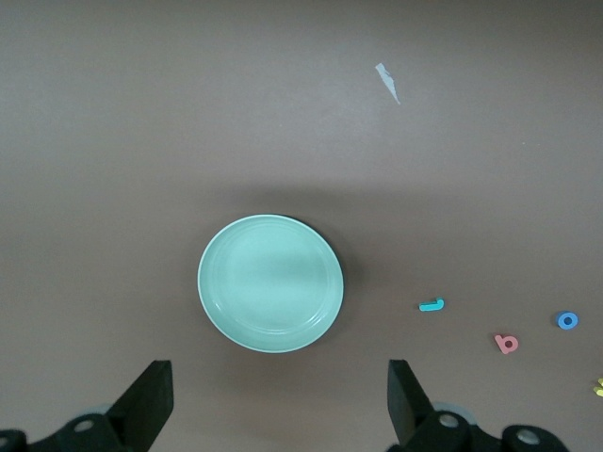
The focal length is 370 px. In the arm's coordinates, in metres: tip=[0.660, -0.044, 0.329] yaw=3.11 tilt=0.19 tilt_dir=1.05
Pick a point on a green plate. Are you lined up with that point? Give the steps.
Green plate: at (271, 282)
Where the gripper would land: (318, 212)
Error right in the image ≈ -0.066 m
Error up in the image ≈ -0.097 m
Image right, in the arm's axes = (cos(yaw), sin(yaw)) = (cos(3.11), sin(3.11)) = (-1.000, 0.032)
Image up, in the arm's axes = (-sin(yaw), cos(yaw)) = (-0.032, -1.000)
Move = error right × image right + error up × image up = -0.066 × (-1.000, 0.032) + (-0.097) × (-0.032, -1.000) = (0.069, 0.095) m
New position = tip + move = (0.660, -0.044) + (0.069, 0.095) = (0.729, 0.051) m
Distance to move = √(0.069² + 0.095²) = 0.117 m
Lined up (within 0.02 m)? 0.117 ≥ 0.02, so no
